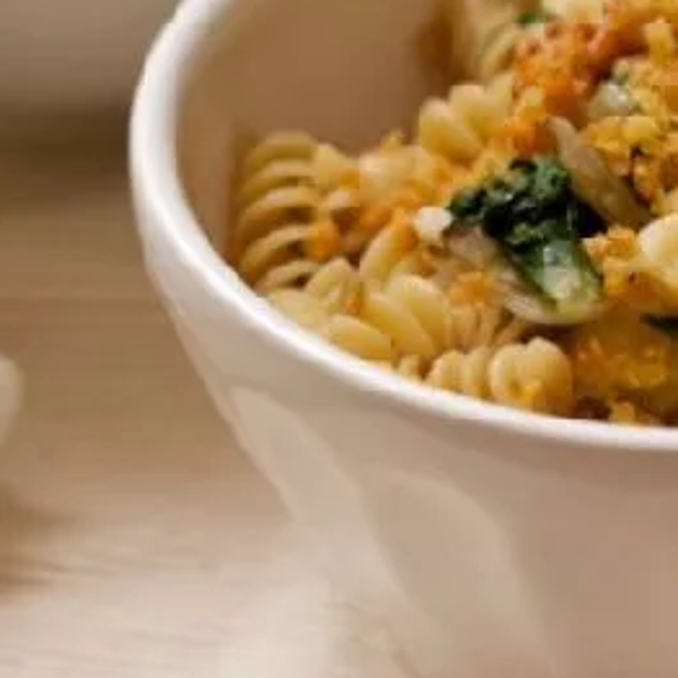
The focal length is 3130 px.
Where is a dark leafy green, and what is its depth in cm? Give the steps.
Position in the image: (536, 229)
Endpoints: (492, 177), (599, 298)
Apparent size = √((599 − 492)² + (298 − 177)²) = 162 px
Real size ≈ 1.9 cm
Distance = focal length × real size / apparent size = 3130 × 1.9 / 162 = 36.7 cm
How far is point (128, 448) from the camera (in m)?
0.421
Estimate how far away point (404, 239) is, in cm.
38.5
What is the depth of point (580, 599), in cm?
34.7
